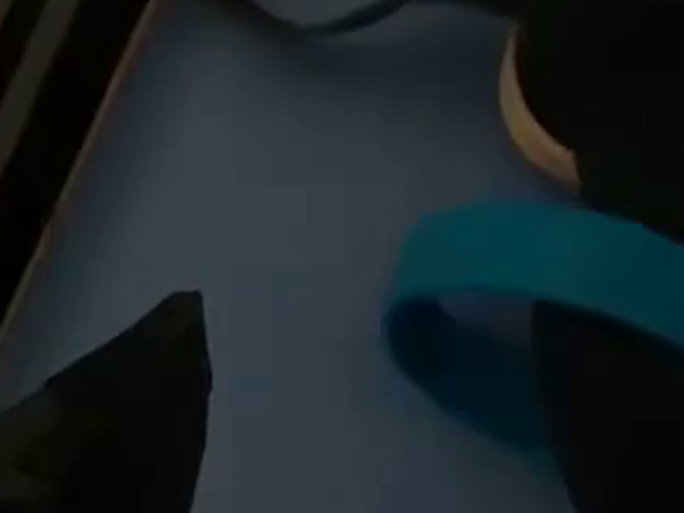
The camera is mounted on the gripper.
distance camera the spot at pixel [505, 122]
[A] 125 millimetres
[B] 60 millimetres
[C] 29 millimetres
[A] 125 millimetres
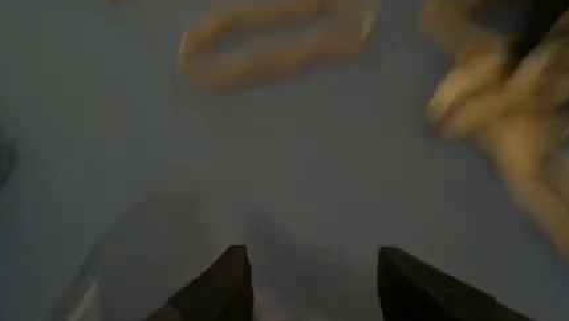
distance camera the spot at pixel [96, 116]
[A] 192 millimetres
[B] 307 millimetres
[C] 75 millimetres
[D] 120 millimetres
[B] 307 millimetres
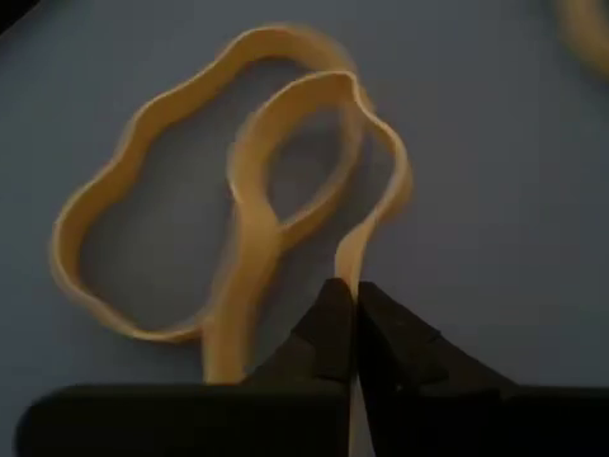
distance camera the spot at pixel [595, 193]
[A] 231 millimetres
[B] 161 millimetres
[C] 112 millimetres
[B] 161 millimetres
